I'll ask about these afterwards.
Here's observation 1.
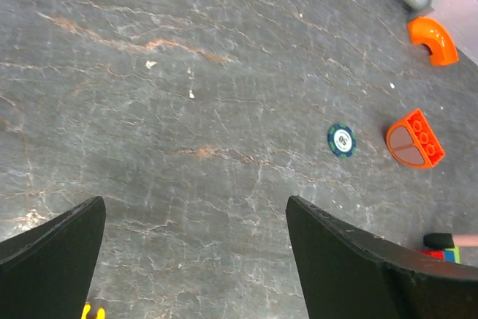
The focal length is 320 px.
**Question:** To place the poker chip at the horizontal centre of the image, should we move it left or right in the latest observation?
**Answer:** Left

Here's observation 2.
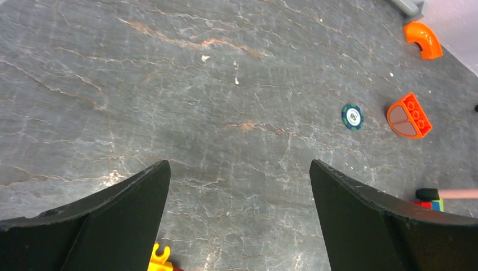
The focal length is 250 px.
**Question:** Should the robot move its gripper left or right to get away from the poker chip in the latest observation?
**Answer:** Left

